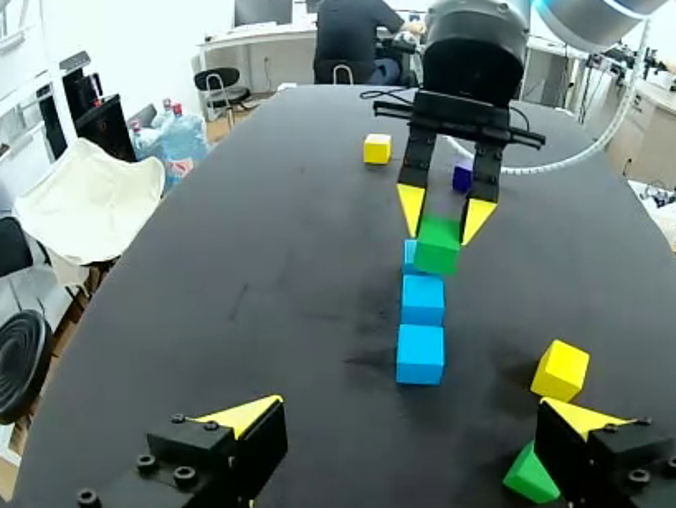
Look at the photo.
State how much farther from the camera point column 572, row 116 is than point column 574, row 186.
22.6 cm, approximately.
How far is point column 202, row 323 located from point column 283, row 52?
approx 330.9 cm
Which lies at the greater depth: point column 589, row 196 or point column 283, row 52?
Point column 283, row 52 is more distant.
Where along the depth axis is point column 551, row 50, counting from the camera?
Somewhere near 187.4 cm.
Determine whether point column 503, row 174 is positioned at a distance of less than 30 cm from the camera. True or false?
false
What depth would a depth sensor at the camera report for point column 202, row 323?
About 28.0 cm from the camera.
